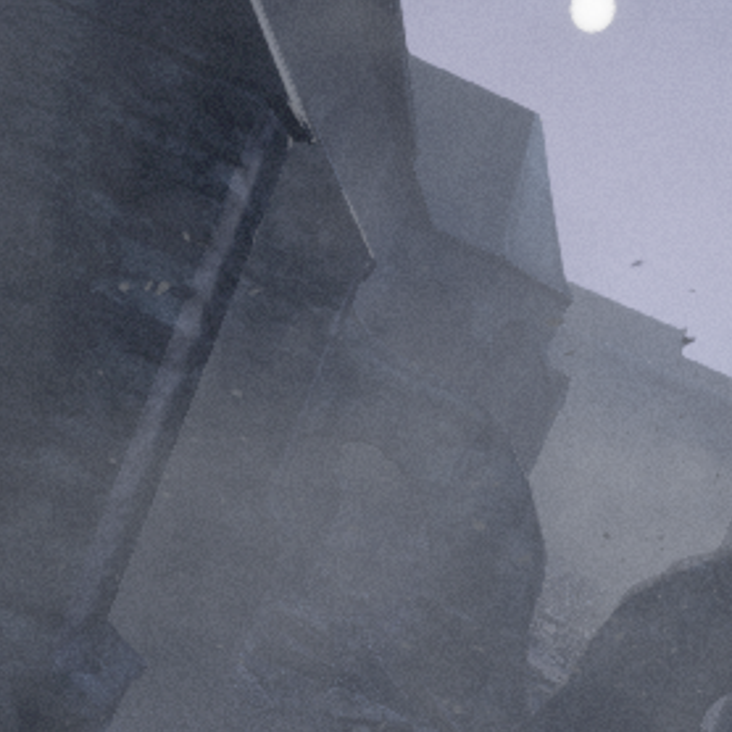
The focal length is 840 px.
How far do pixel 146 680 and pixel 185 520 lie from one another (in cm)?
156

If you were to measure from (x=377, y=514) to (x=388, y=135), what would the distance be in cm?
1109

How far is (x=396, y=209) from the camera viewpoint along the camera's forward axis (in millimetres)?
17531

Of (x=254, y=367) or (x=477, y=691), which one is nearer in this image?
(x=254, y=367)

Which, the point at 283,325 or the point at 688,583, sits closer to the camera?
the point at 283,325

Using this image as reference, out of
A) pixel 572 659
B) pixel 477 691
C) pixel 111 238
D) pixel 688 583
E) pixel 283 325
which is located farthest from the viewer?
pixel 572 659

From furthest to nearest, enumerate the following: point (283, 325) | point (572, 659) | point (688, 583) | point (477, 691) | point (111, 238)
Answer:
point (572, 659), point (477, 691), point (688, 583), point (283, 325), point (111, 238)

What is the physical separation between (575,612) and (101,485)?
18263mm

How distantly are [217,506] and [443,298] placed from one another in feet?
45.9

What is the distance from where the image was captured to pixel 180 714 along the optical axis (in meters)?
7.79

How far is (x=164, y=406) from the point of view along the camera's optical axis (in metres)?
4.20

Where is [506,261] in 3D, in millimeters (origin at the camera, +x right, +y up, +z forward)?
(3656, 2579, 20887)

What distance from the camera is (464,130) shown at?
916 inches

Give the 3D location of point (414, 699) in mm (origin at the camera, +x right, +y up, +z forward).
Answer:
(678, -4205, 10506)

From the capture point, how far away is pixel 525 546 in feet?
34.1

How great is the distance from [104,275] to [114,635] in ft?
6.11

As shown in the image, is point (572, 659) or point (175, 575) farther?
point (572, 659)

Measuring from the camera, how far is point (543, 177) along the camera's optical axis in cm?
2342

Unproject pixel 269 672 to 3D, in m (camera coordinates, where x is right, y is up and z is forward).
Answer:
(-1.06, -3.67, 10.23)

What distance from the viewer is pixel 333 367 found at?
437 inches

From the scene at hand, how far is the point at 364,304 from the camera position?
18784 mm

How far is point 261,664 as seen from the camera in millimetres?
10372

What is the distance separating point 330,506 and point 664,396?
30508 mm
